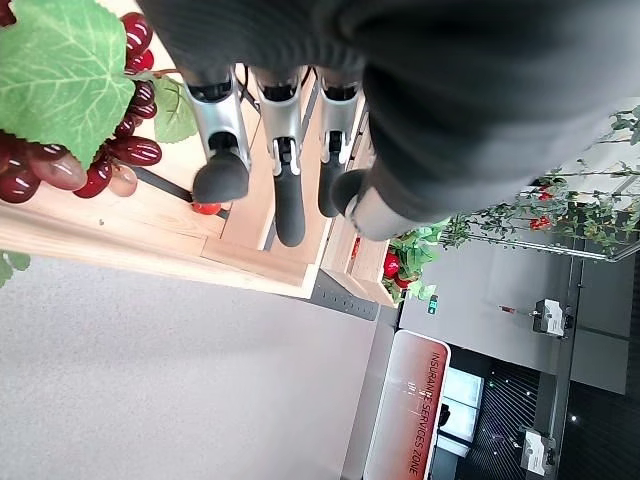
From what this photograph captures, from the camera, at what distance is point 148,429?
87.6 cm

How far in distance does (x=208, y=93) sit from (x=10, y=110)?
12.6 centimetres

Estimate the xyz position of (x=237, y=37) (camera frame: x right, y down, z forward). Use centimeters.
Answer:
(-2.0, -5.0, 7.1)

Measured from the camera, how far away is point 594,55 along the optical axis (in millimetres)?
43

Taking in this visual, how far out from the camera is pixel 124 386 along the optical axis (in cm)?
79.1

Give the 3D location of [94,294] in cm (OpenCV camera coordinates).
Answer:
(-50.5, 8.0, 68.8)

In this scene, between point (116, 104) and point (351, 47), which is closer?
point (351, 47)

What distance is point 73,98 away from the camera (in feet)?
0.538

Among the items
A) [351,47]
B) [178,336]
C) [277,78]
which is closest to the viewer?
[351,47]

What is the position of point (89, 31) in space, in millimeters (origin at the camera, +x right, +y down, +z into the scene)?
(-118, -113, 156)

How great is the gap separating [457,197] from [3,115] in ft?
0.687

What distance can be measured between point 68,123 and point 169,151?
0.130 meters

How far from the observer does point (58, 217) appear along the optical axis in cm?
23.0

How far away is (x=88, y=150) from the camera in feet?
0.603

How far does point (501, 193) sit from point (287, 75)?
0.275 feet

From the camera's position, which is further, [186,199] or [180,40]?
[186,199]

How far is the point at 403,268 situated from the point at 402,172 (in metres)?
0.710

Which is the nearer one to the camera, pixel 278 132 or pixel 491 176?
pixel 491 176

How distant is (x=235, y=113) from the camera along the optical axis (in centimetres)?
11.1

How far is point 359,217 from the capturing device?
0.330ft

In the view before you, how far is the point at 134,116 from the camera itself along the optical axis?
0.223 metres

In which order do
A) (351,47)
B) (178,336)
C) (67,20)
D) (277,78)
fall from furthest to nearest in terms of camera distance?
(178,336)
(67,20)
(277,78)
(351,47)
